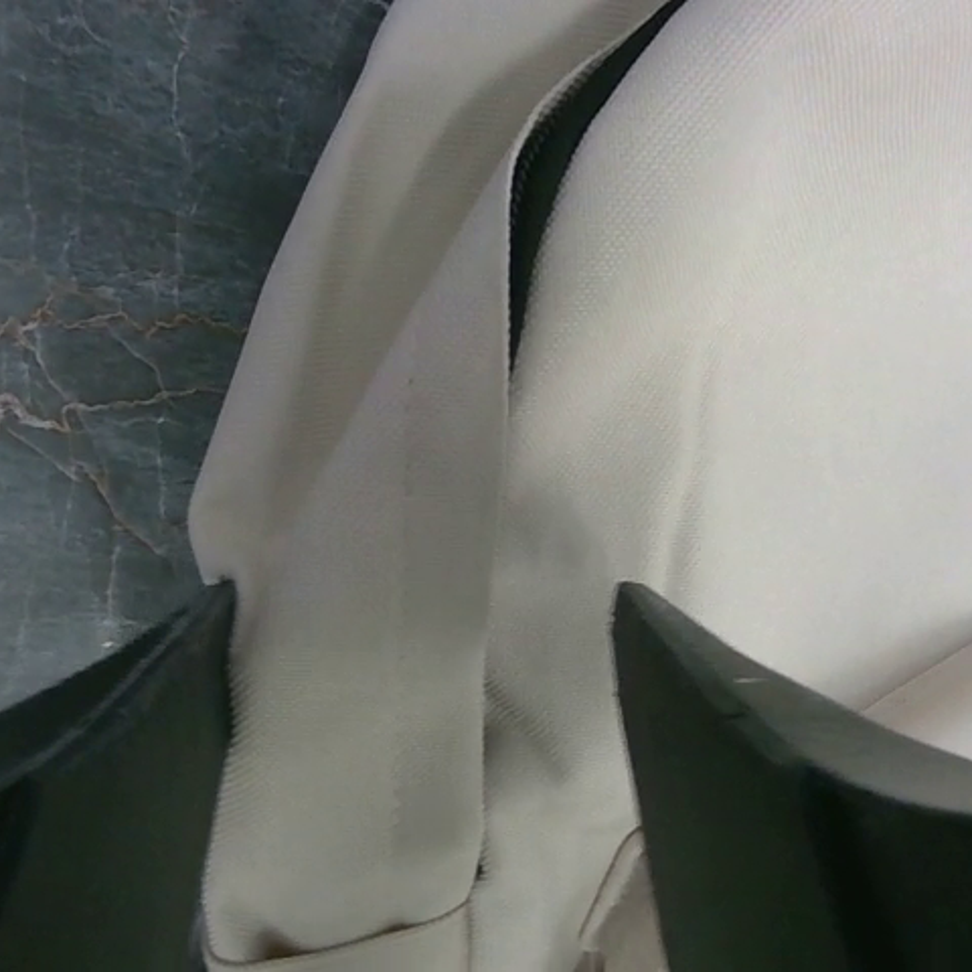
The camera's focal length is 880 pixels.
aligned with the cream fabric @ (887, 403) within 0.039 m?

no

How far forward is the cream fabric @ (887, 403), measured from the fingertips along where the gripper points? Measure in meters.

0.049

